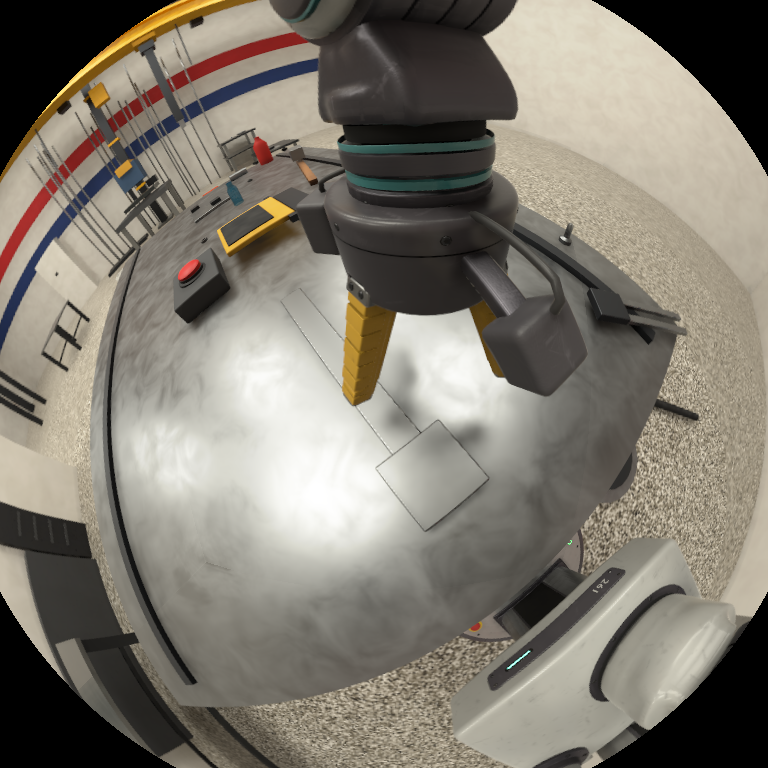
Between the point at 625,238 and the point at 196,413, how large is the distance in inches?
129.06

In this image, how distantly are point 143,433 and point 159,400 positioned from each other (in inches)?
2.60

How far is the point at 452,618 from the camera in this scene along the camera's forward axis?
0.17 metres

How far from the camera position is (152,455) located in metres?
0.29

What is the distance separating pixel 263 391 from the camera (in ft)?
0.99

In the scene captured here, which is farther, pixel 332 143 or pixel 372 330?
pixel 332 143

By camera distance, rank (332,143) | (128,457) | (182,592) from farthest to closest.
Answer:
(332,143), (128,457), (182,592)

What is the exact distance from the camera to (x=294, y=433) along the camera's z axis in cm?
27.2

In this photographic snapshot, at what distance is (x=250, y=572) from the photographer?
20.9cm

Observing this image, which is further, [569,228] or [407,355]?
[569,228]

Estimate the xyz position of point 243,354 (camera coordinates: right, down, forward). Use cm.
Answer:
(-19.7, -4.1, 33.2)

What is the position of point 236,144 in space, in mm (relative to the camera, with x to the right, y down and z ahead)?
(-3821, -6204, 4000)

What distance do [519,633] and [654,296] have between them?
7.883 ft

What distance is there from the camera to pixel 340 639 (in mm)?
170

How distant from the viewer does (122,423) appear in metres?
0.33

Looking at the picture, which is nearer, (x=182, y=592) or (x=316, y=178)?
(x=182, y=592)

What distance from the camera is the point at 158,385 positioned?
1.122ft

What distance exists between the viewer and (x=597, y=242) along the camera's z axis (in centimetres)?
150.9

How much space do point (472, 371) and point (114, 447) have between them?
0.63m

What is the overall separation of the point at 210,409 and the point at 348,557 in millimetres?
257

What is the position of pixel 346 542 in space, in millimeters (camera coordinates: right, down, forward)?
(-36, 150, 217)

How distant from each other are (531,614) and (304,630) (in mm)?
679

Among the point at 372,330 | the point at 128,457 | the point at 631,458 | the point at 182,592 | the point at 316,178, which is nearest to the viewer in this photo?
the point at 372,330
